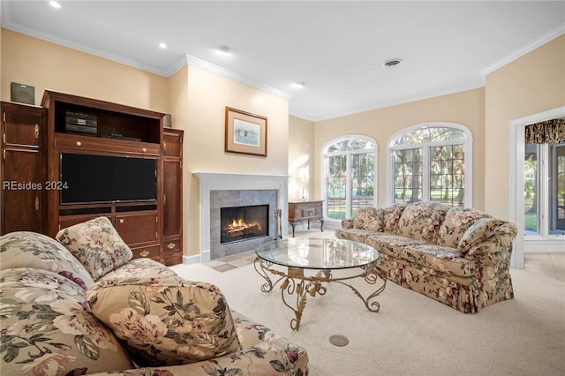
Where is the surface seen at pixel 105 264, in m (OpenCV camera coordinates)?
(-1.37, 0.59, 2.05)

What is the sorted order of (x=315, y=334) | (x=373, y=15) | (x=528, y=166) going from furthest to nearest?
(x=528, y=166) → (x=373, y=15) → (x=315, y=334)

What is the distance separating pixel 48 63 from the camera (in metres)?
3.24

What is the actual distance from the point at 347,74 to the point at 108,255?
409cm

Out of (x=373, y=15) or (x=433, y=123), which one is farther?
(x=433, y=123)

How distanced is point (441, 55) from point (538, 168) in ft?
10.6

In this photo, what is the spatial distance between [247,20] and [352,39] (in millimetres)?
1294

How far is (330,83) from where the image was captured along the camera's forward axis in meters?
4.73

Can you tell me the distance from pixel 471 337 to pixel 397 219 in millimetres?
2015

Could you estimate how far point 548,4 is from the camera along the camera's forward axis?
8.70 ft

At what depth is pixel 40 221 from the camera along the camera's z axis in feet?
9.54

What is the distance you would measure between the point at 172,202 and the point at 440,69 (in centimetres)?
454

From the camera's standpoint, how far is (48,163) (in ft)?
9.29

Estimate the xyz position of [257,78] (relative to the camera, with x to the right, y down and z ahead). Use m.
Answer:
(-0.43, -1.86, 4.53)

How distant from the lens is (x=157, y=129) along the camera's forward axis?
368 centimetres

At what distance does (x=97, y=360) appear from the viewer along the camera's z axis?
0.66m

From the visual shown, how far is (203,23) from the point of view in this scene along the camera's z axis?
9.77ft

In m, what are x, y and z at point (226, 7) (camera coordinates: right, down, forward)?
(-0.57, -1.84, 2.71)

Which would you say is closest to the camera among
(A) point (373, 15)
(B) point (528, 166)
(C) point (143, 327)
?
(C) point (143, 327)

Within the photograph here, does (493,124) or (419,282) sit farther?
(493,124)

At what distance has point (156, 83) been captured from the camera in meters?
4.13

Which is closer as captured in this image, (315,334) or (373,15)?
(315,334)

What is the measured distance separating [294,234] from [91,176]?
3.97m
